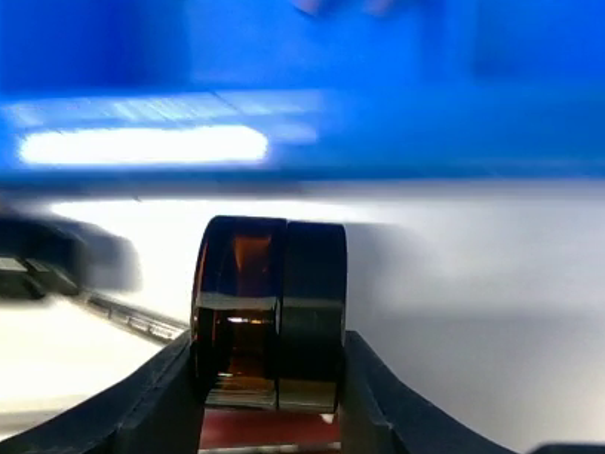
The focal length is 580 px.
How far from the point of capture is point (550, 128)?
2.92 inches

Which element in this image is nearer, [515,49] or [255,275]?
[255,275]

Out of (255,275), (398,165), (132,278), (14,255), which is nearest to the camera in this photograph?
(398,165)

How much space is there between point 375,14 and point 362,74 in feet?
0.050

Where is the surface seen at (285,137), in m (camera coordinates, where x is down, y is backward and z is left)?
(-0.012, -0.078, 0.002)

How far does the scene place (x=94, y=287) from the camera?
0.546 feet

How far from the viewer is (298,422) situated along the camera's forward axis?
0.481ft

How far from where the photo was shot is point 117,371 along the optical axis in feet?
0.543

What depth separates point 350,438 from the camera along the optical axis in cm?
10.7

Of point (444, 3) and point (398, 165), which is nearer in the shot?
point (398, 165)

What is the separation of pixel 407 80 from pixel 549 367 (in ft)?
0.279

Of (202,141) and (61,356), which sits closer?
(202,141)

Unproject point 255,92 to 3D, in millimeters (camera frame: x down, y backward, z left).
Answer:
(-17, -78, 6)

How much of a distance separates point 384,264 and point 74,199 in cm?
9.0

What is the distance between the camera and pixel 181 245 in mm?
164

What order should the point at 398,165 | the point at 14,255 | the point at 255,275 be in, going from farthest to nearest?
the point at 14,255 → the point at 255,275 → the point at 398,165

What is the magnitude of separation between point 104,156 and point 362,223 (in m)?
0.091

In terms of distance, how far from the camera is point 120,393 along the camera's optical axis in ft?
0.322

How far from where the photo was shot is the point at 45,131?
8.0 centimetres

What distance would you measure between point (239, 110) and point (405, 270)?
9.2cm

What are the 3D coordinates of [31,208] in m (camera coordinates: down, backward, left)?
(-0.005, -0.168, 0.079)

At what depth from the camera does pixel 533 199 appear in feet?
0.508

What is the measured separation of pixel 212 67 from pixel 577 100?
0.108 m
